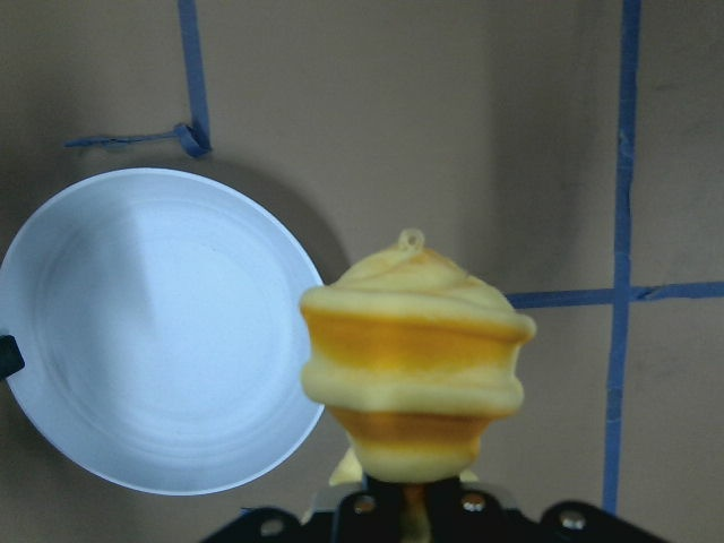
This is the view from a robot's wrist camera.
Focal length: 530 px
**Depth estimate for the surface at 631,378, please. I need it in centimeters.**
33.4 cm.

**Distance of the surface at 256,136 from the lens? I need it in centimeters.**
30.3 cm.

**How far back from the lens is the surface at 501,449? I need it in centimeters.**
34.7 cm.

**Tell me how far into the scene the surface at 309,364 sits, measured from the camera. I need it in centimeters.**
13.3 cm.

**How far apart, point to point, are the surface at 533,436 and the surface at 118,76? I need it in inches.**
13.2 in.

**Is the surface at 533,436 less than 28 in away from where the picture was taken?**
Yes.

